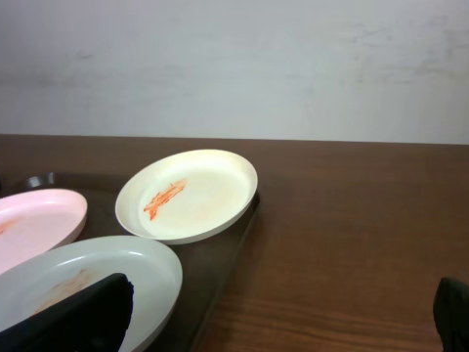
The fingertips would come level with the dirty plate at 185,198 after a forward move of 31.5 centimeters.
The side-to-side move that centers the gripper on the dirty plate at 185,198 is 13.7 centimeters to the left.
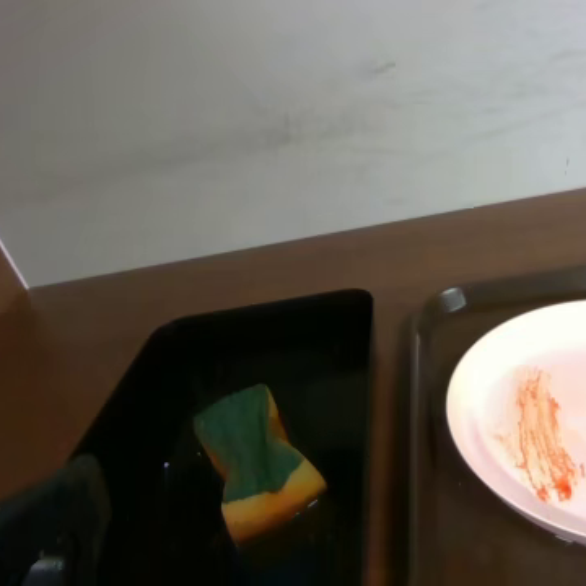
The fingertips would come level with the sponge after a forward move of 14.2 centimeters.
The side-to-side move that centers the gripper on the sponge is 5.2 centimeters to the left.
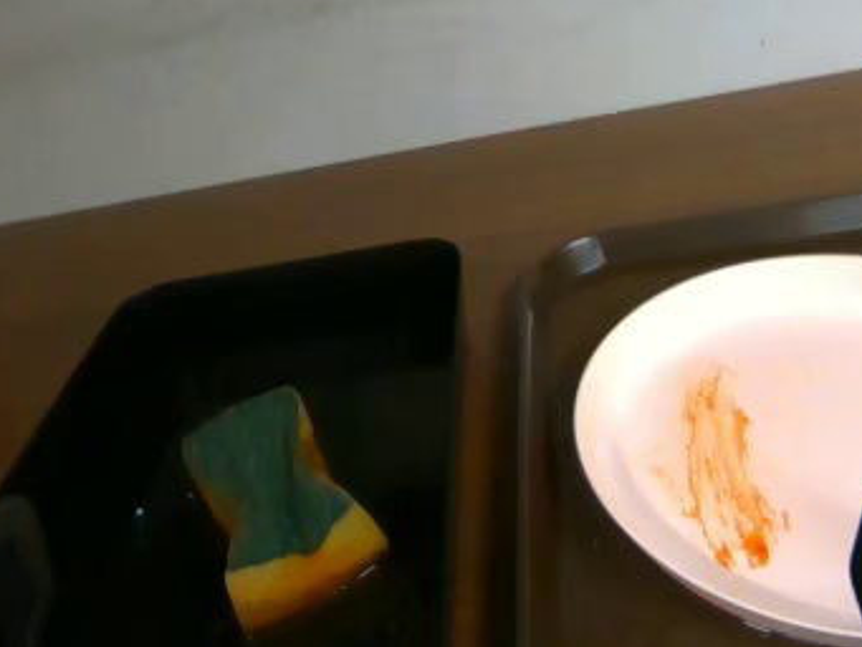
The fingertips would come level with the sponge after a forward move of 14.2 centimeters.
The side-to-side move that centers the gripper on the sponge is 5.2 centimeters to the left.
